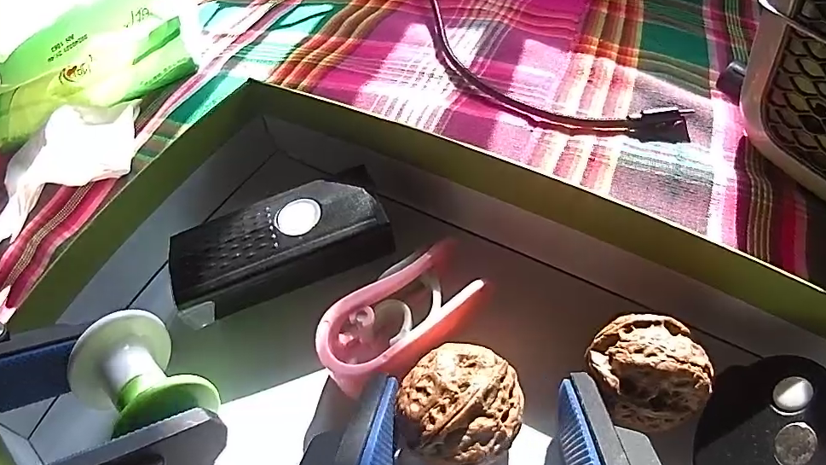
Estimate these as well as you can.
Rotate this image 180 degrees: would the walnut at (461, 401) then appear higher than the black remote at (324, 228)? yes
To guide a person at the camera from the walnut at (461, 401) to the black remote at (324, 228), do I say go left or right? left
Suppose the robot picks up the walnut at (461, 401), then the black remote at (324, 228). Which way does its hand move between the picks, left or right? left
